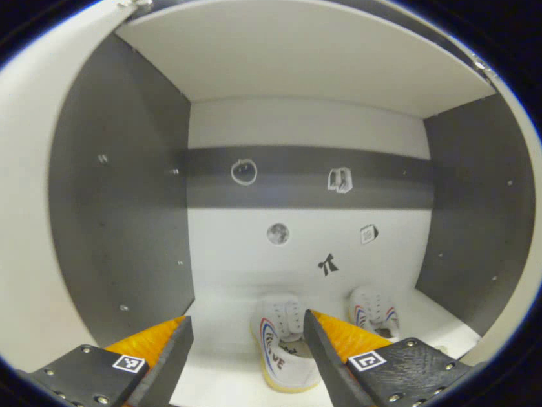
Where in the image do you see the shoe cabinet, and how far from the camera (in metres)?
(118, 239), 0.167 metres

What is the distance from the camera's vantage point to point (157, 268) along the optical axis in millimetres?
240

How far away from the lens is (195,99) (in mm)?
331

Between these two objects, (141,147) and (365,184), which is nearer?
(141,147)

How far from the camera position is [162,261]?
10.05 inches

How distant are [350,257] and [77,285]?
41.3cm

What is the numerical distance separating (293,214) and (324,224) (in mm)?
60

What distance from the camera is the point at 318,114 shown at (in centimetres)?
33.9

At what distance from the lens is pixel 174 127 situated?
0.942 feet

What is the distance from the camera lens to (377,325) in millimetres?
277

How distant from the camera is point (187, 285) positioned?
1.090 feet

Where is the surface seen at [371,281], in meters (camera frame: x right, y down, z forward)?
(0.216, 0.178, 0.370)

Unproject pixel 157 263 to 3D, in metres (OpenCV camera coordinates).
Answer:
(-0.154, 0.093, 0.242)

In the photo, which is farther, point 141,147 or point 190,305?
point 190,305

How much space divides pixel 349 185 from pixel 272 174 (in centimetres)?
13.9

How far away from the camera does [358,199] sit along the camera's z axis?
35.4 cm

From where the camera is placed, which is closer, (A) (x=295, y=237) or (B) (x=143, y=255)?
(B) (x=143, y=255)

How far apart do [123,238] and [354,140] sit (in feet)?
1.301
